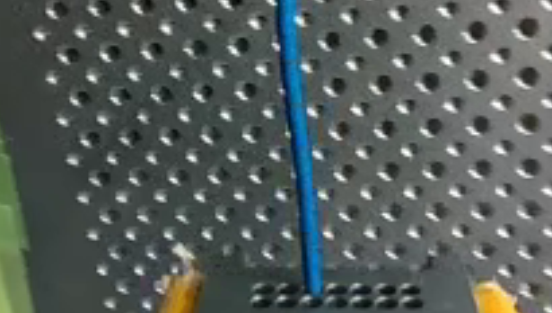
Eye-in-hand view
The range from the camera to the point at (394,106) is 14 inches.
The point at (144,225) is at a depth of 16 inches.
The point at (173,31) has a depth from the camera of 14 inches.
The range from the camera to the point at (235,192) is 15 inches.
